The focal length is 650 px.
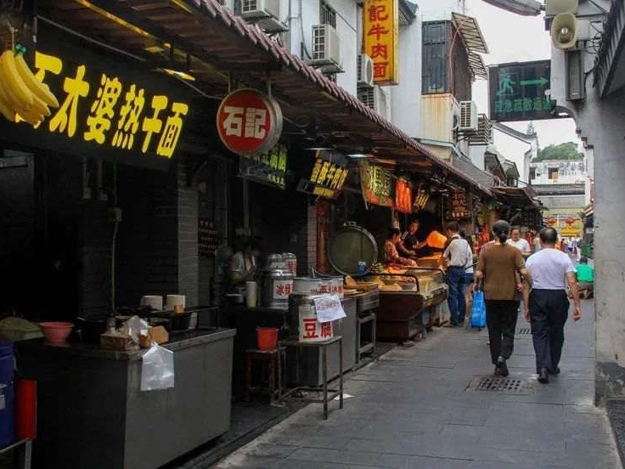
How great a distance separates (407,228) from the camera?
18.6 meters

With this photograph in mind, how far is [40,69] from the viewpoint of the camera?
13.3 ft

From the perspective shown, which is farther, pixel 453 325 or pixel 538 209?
pixel 538 209

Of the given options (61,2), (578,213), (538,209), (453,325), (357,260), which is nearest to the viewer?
(61,2)

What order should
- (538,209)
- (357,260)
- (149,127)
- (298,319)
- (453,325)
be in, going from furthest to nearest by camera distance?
(538,209), (453,325), (357,260), (298,319), (149,127)

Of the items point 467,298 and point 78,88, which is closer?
point 78,88

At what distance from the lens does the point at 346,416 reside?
6.63m

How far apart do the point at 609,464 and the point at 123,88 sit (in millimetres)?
4777

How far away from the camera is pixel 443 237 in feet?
55.4

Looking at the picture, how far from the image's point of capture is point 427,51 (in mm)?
22917

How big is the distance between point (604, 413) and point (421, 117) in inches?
679

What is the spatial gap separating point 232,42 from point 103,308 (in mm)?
3286

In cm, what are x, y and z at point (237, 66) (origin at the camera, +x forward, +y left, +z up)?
(543, 62, 139)

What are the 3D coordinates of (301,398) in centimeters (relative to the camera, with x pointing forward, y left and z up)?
(714, 12, -180)

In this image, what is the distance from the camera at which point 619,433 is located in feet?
18.8

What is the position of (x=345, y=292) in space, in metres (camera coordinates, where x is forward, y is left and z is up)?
(8.67, -0.43, -0.77)

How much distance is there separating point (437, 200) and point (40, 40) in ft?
50.6

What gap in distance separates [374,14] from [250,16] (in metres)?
6.42

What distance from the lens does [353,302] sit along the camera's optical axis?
8480mm

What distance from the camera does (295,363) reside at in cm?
748

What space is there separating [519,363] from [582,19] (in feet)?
15.7

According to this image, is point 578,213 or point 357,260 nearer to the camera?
point 357,260

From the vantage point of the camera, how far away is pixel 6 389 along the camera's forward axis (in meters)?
3.89
